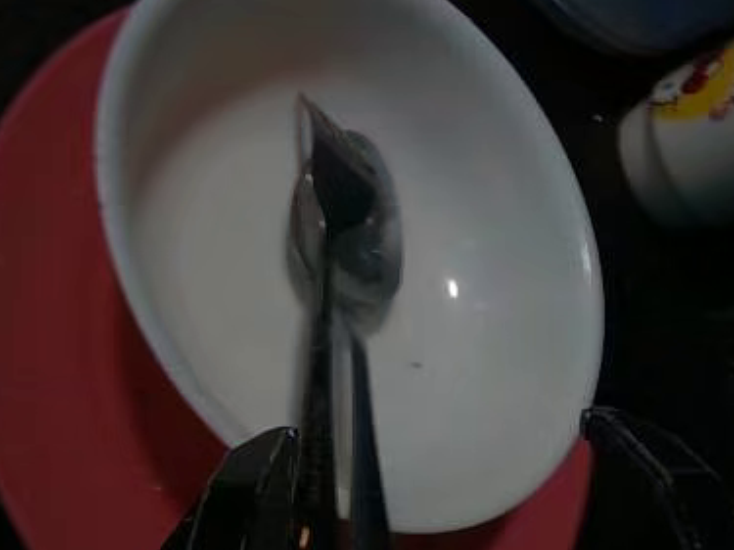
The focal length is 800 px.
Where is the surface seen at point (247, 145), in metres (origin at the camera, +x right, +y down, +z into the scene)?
(-0.032, -0.034, 0.213)

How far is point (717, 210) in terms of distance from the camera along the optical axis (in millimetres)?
345

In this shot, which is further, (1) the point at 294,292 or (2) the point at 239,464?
(1) the point at 294,292

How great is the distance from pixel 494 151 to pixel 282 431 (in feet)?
0.482

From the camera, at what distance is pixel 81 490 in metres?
0.168

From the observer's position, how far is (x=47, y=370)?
0.173 meters

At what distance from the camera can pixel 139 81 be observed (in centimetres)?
17.4

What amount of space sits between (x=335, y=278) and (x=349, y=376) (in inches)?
1.15

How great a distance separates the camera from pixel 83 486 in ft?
0.552

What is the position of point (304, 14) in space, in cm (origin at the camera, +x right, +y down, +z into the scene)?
(-1.6, -6.7, 20.7)

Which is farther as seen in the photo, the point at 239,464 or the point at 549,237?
the point at 549,237

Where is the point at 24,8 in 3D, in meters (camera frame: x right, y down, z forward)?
(-0.089, -0.069, 0.212)

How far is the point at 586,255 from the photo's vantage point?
0.739 ft

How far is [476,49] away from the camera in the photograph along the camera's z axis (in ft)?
0.745

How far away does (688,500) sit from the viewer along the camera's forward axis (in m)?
0.082

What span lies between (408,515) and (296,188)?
0.307ft

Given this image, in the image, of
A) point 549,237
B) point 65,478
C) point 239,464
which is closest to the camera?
point 239,464

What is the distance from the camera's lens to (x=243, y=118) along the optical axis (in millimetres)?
213

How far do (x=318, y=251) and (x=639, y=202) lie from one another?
215 mm

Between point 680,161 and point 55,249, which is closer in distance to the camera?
point 55,249

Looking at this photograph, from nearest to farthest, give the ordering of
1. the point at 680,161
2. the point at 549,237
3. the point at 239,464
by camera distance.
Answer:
the point at 239,464 < the point at 549,237 < the point at 680,161

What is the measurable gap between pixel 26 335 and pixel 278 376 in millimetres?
60

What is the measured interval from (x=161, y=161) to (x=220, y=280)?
0.032 m
